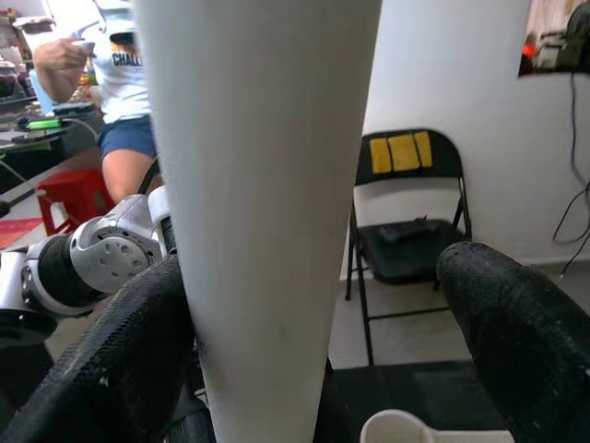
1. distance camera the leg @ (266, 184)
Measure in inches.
around 2.4 inches
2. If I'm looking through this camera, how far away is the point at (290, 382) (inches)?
around 3.4 inches
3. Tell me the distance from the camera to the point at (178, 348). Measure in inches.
around 2.9 inches
